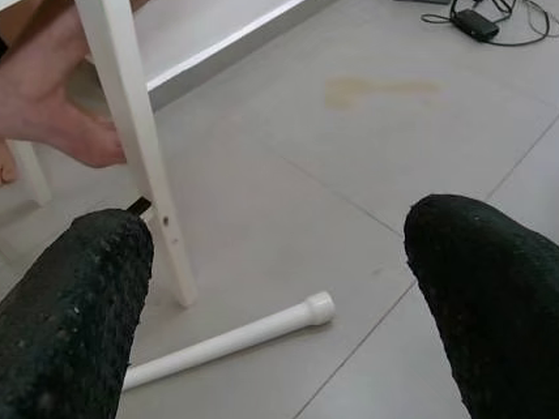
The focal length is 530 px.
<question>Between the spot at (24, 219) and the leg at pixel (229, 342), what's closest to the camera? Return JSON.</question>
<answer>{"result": "leg at pixel (229, 342)"}</answer>
